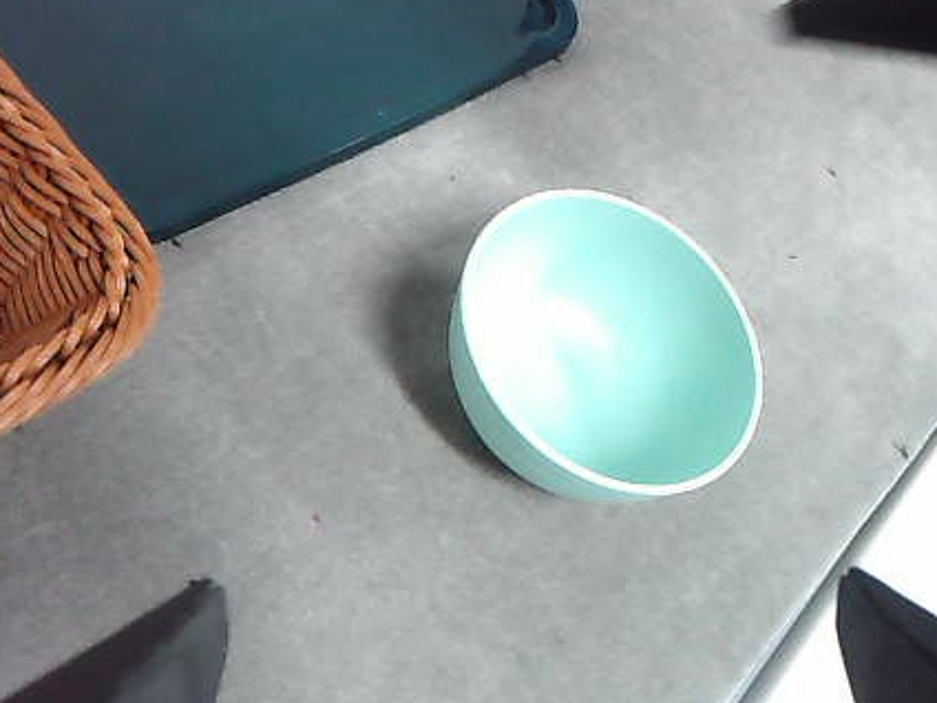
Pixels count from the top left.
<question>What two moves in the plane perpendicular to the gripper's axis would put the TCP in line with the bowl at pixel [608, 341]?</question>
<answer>Right by 3.0 centimetres / down by 7.0 centimetres.</answer>
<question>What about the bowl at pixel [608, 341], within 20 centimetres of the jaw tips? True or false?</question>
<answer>False.</answer>
